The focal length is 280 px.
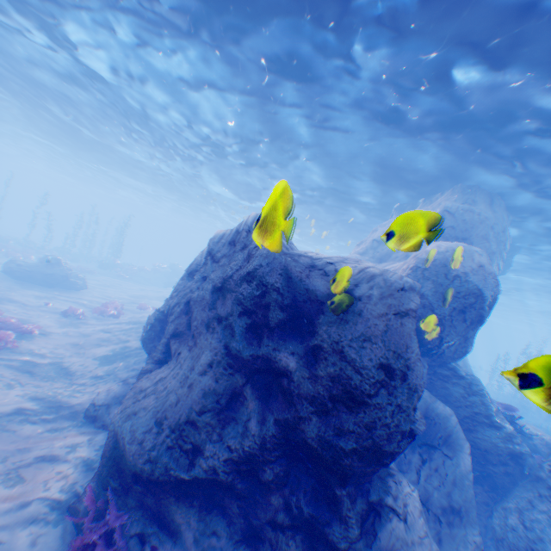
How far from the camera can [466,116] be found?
918cm

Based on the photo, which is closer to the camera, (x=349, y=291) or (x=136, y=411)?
(x=349, y=291)

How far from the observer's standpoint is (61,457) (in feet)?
20.7

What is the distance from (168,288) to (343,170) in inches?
940

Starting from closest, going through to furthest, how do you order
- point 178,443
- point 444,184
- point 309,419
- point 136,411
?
point 309,419 < point 178,443 < point 136,411 < point 444,184

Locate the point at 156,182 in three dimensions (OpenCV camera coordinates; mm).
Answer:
(-14607, -11443, 33750)

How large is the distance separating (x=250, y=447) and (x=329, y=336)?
2.44 meters

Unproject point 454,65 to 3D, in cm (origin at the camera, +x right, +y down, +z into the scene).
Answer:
(494, -579, 761)

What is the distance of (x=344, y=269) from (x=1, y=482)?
25.8 ft

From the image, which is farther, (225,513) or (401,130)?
(401,130)

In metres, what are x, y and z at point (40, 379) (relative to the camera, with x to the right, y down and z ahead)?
(-7.89, 3.47, 9.23)

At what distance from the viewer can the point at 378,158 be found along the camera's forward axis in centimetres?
1331

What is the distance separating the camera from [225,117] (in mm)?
14039

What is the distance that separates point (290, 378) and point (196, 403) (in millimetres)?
1855

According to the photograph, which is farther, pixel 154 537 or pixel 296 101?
pixel 296 101

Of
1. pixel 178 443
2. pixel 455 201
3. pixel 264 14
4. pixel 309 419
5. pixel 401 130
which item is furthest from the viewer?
pixel 455 201

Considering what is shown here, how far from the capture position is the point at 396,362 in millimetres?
4547

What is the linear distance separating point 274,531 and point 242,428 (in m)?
1.71

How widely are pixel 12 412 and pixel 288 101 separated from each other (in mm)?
13766

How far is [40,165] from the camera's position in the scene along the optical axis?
51.2m

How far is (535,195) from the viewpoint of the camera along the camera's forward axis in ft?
40.2

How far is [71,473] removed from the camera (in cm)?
595

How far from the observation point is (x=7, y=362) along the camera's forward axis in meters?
9.55
